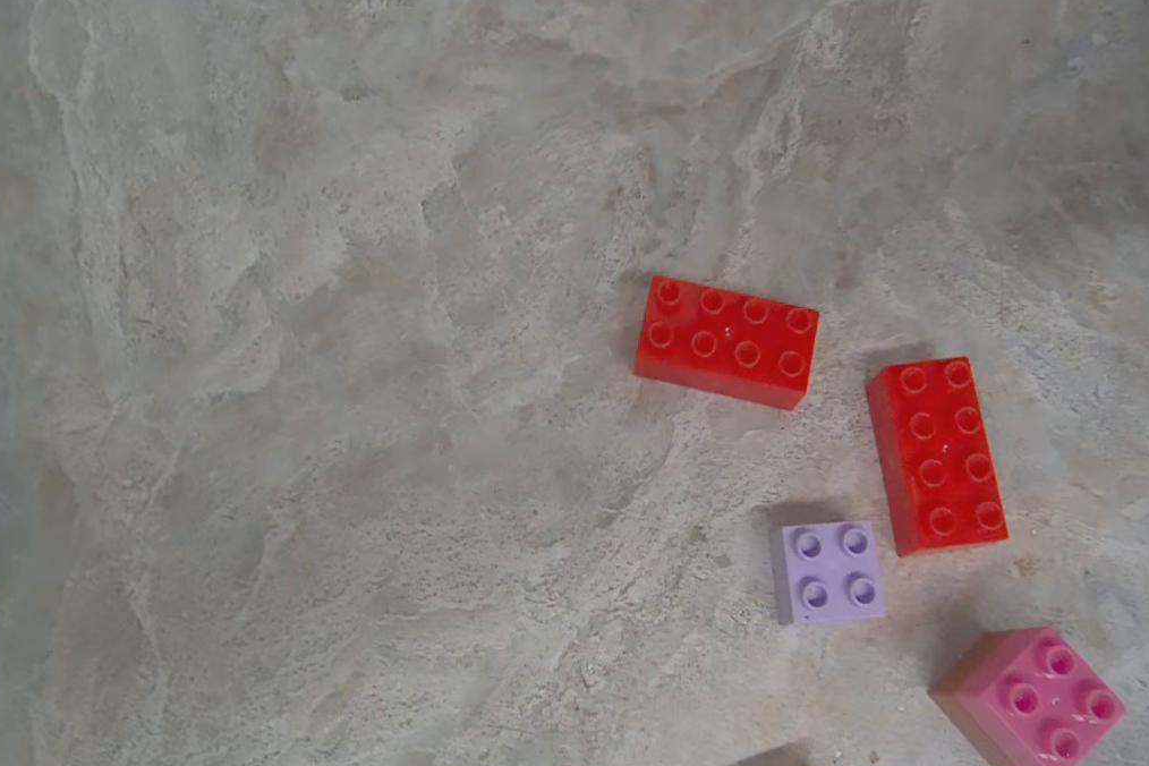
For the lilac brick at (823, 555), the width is 3.4 cm.
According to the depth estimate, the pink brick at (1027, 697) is 23.3 cm from the camera.
